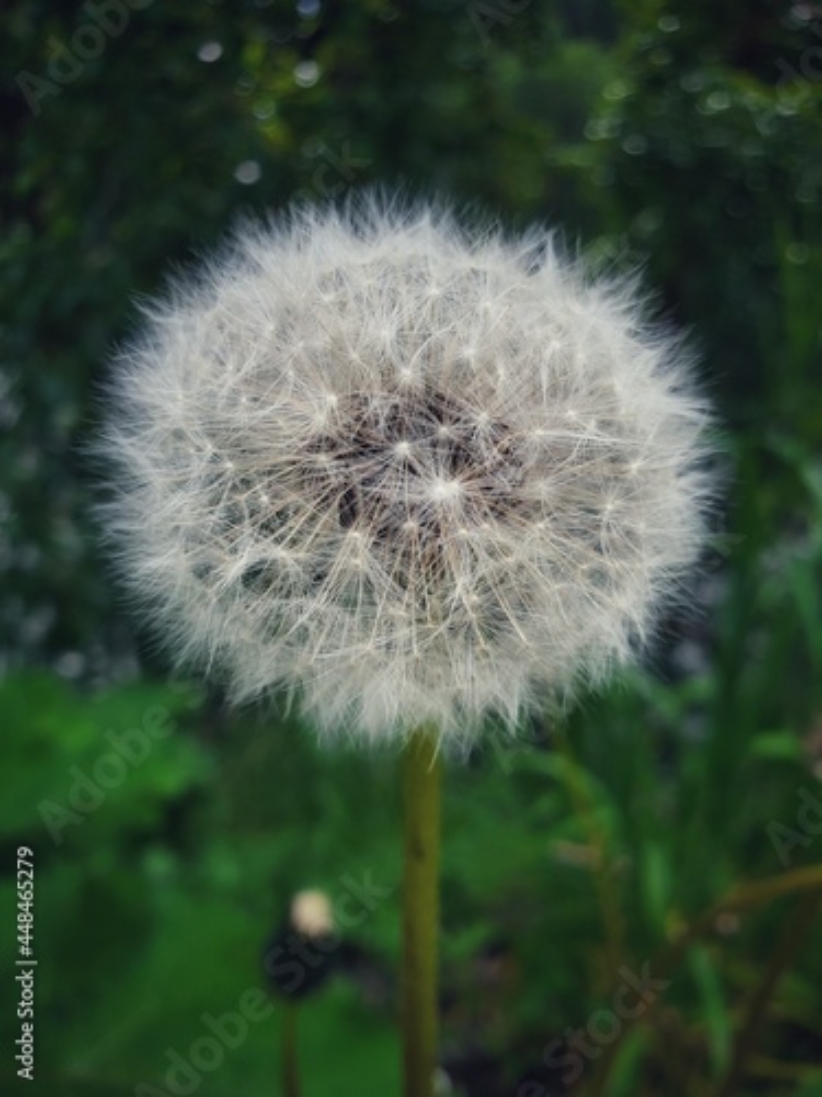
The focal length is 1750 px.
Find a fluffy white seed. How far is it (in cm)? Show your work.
Location: (402, 470)
Edges: (104, 444), (704, 496)
Size in the image = √((704 - 104)² + (496 - 444)²) = 602 px
True size ≈ 4.8 cm
Distance from the camera = focal length × true size / size in the image = 1750 × 4.8 / 602 = 14.0 cm
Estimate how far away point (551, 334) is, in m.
0.144
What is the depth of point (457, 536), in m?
0.133
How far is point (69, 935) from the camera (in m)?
0.197
